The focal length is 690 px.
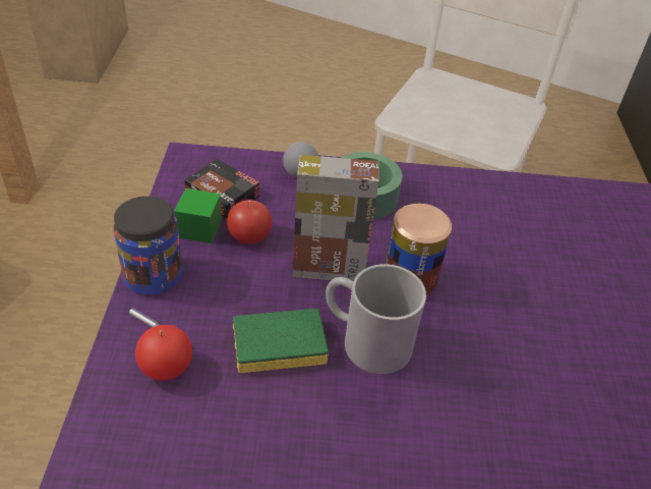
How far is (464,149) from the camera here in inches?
77.26

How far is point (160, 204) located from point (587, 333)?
0.575 m

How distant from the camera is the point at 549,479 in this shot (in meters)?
0.744

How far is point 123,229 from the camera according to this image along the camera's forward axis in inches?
32.33

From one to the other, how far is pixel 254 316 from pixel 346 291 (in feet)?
0.456

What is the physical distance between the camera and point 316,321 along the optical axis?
849 mm

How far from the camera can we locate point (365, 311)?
76.5 centimetres

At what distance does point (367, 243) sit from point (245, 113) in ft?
6.770

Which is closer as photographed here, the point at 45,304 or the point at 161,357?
the point at 161,357

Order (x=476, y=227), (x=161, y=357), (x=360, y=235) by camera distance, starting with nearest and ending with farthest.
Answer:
1. (x=161, y=357)
2. (x=360, y=235)
3. (x=476, y=227)

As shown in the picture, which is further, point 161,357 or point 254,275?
point 254,275

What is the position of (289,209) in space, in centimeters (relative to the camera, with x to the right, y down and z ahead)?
(-5.5, -5.3, 103.4)

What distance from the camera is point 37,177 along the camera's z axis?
240.4cm

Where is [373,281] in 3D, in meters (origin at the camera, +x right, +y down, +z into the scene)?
(0.059, 0.045, 0.832)

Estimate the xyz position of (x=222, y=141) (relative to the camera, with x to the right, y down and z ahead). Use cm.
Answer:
(-40.5, -40.5, 268.8)

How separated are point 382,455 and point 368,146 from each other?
6.810ft

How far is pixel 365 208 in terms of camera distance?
84.1 centimetres

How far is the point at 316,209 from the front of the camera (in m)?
0.847

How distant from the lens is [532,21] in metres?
2.031

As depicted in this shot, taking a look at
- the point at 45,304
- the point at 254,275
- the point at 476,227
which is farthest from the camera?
the point at 45,304

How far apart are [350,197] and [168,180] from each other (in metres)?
0.363

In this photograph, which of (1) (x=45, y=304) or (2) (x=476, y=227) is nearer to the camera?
(2) (x=476, y=227)

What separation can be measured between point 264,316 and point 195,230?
0.186 metres
